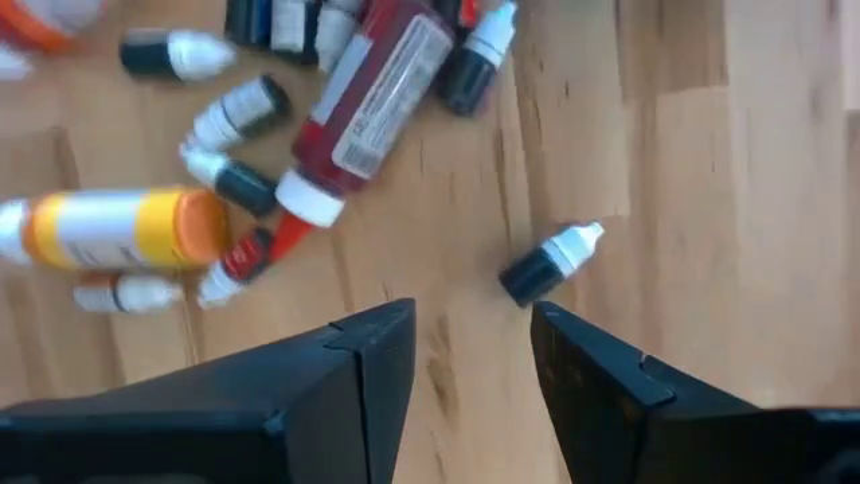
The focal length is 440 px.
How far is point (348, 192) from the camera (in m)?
0.186
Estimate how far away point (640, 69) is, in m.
0.185
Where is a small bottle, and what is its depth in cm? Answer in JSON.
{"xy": [556, 260], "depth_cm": 18.4}
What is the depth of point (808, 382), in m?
0.195
